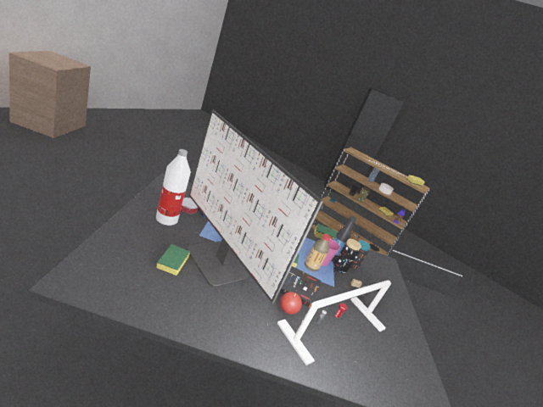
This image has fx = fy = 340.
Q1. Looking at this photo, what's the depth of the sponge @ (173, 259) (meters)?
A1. 1.15 meters.

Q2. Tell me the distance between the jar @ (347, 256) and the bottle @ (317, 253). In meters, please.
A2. 0.15 meters.

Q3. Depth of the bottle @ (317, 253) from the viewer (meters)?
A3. 1.38 meters.

